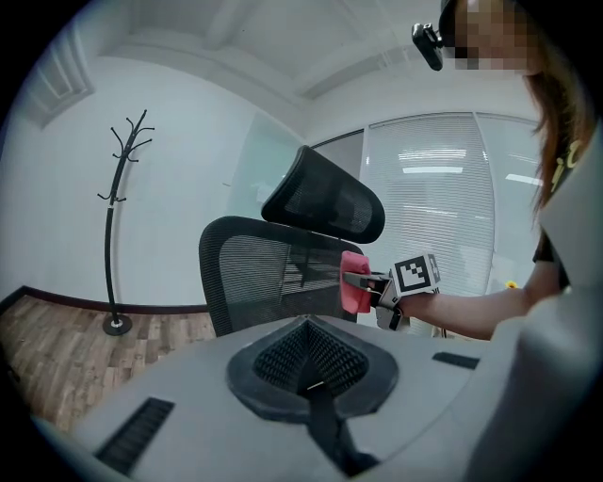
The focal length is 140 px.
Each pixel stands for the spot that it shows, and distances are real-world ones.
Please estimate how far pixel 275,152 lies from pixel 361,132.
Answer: 103.9 cm
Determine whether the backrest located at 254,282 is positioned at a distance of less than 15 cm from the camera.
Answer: no
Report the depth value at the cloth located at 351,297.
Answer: 31.5 cm
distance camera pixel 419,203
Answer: 89.8 cm
